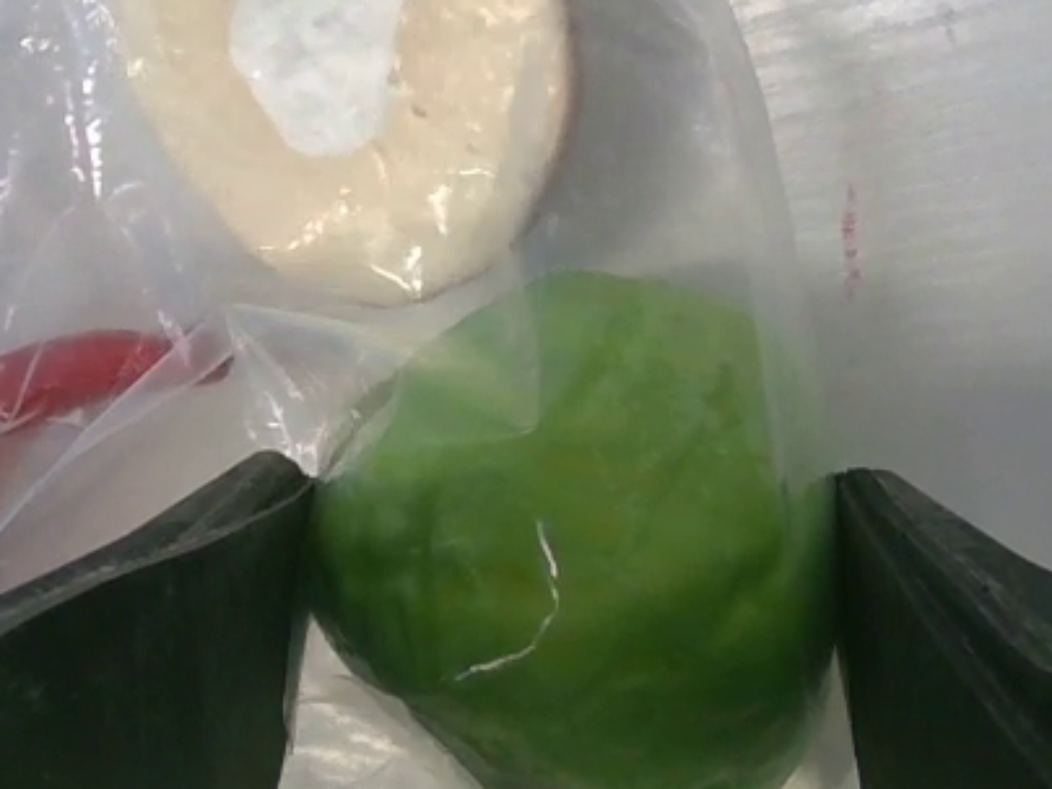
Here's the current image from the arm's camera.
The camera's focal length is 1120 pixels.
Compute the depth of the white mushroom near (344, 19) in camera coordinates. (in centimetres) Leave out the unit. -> 16.5
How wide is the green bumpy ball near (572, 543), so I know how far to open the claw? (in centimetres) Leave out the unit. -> 6.0
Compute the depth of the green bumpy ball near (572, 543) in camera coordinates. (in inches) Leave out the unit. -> 4.4
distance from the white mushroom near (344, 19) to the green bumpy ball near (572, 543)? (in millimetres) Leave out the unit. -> 92
